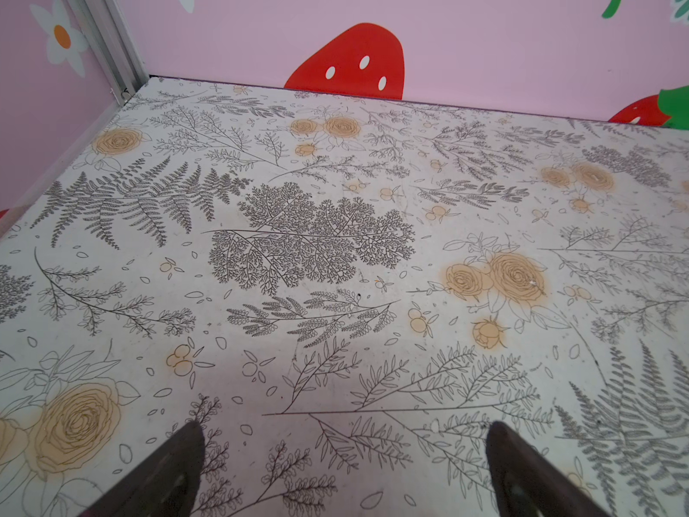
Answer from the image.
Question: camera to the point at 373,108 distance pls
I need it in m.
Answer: 0.345 metres

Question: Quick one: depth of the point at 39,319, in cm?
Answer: 17.5 centimetres

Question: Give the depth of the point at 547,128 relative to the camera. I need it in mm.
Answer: 344 millimetres

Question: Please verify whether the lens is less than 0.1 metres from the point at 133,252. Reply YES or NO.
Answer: NO

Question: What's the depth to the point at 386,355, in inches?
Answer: 6.8 inches

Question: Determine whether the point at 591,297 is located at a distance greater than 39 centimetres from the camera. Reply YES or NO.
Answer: NO

